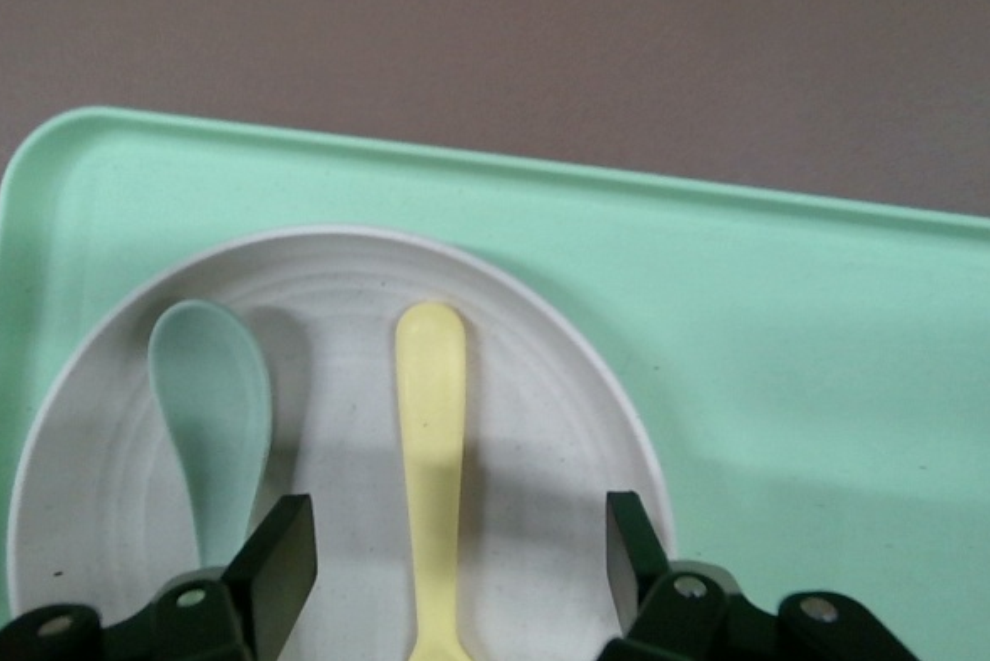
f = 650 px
Measured from the fingertips, the spoon at pixel (205, 362) is 9.5 cm away.
The sideways and vertical offset from the gripper's axis to the tray at pixel (822, 359) is 11.1 cm right and 3.1 cm up.
The side offset from the fingertips to the plate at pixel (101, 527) works out to 11.9 cm left.
Aiming the end effector at the plate requires, in the camera image, a move down.
